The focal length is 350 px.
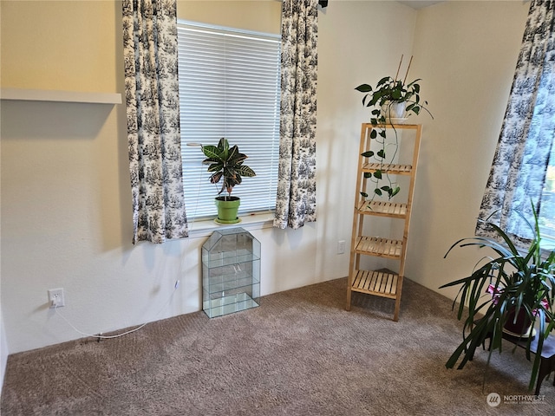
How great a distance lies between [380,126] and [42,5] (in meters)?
2.13

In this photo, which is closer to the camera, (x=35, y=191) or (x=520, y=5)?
(x=35, y=191)

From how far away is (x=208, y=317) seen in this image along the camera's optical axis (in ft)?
8.35

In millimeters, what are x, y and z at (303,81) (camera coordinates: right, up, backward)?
(191, 947, -2617)

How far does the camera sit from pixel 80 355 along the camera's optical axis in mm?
2076

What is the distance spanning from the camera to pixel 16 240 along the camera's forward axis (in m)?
1.98

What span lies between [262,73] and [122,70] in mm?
995

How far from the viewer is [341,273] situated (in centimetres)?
330

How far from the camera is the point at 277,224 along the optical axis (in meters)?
2.74

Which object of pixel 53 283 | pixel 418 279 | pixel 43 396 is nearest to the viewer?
pixel 43 396

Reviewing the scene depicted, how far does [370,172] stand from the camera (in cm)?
254

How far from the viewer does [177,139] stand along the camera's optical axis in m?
2.25

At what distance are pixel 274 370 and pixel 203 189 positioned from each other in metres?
1.33

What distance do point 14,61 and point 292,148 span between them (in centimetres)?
173

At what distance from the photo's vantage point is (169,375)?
6.40 feet

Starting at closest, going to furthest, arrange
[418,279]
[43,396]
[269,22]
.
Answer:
[43,396]
[269,22]
[418,279]

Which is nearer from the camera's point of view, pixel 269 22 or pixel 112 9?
pixel 112 9

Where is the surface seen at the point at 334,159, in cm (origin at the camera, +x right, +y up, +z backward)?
(49, 41, -301)

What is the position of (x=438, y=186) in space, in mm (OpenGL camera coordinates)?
(1391, 184, -3035)

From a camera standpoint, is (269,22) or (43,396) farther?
(269,22)

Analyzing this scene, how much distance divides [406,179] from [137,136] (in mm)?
2374

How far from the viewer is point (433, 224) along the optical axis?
310 cm

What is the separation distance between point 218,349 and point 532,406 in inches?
68.4
